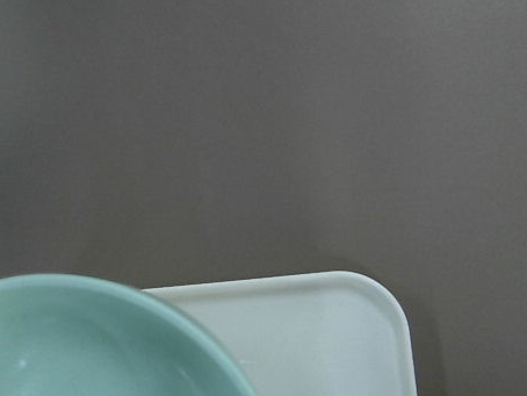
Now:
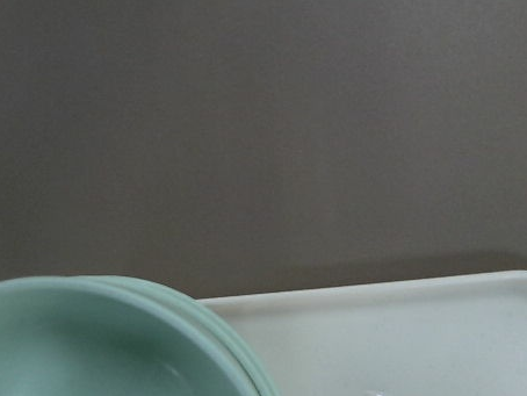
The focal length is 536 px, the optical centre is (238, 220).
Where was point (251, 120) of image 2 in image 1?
[157, 159]
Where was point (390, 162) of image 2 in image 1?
[256, 190]
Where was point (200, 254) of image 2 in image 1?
[122, 259]
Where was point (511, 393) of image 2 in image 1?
[342, 364]
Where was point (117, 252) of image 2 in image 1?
[64, 257]
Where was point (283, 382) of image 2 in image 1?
hidden
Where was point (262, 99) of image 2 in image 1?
[165, 144]
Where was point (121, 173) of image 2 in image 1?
[66, 199]
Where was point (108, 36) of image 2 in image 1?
[56, 98]
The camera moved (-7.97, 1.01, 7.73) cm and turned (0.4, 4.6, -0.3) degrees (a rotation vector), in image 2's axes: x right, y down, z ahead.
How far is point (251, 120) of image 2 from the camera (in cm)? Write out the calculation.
Same point in image 1: (157, 159)
Lens distortion: small
Corrected for the turn = (157, 159) rotated by (-0.4, -4.6, 0.3) degrees = (113, 161)
Shift in x = 113 - 251 = -138 px
Pixels from centre = 113 - 238 = -125 px
Depth = (focal length * move right - pixels from centre * move ahead) / shift = (536 * (-7.97) - (-125) * 7.73) / (-138) = (-4271.92 - (-966.25)) / (-138) = -3305.67 / (-138) = 24.0 cm
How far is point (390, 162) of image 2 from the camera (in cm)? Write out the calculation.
Same point in image 1: (256, 190)
Lens distortion: small
Corrected for the turn = (256, 190) rotated by (-0.4, -4.6, 0.3) degrees = (213, 194)
Shift in x = 213 - 390 = -177 px
Pixels from centre = 213 - 238 = -25 px
Depth = (focal length * move right - pixels from centre * move ahead) / shift = (536 * (-7.97) - (-25) * 7.73) / (-177) = (-4271.92 - (-193.25)) / (-177) = -4078.67 / (-177) = 23.0 cm
